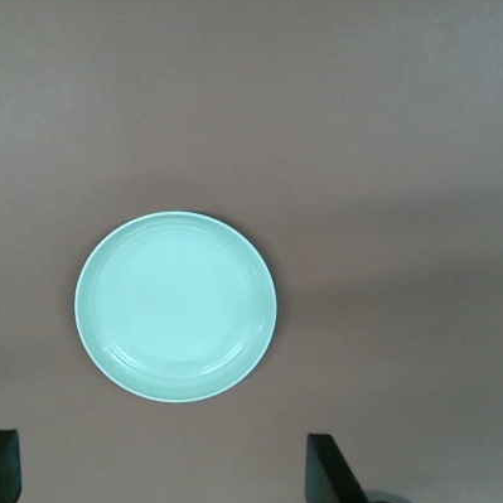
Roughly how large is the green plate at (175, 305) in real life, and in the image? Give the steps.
Real size ~ 20.2 cm
Opposite edges: (106, 376), (245, 237)
Size in pixels = sqrt((245 - 106)**2 + (376 - 237)**2) = 197 px
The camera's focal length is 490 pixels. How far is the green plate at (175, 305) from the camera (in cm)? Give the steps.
Distance = focal length * real size / size in pixels = 490 * 20.2 / 197 = 50.2 cm
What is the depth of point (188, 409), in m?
0.535
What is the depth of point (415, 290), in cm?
49.8
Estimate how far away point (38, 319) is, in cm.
51.1
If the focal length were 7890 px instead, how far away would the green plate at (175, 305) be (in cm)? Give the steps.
Distance = focal length * real size / size in pixels = 7890 * 20.2 / 197 = 809.0 cm
